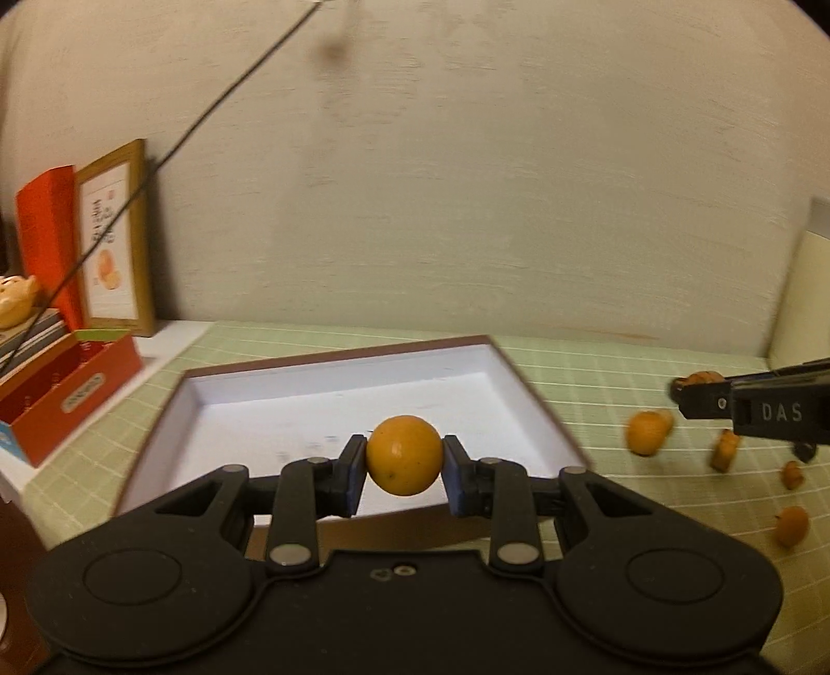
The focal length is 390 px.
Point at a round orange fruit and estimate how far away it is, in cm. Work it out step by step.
Location: (404, 450)
Opposite edges: (404, 415), (404, 495)
Apparent size = 495 - 415 = 80 px
Real size ≈ 3.0 cm
Distance from the camera = focal length × real size / apparent size = 390 × 3.0 / 80 = 14.6 cm
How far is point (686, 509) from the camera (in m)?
0.227
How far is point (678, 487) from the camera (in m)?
0.248
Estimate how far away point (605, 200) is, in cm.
41.4
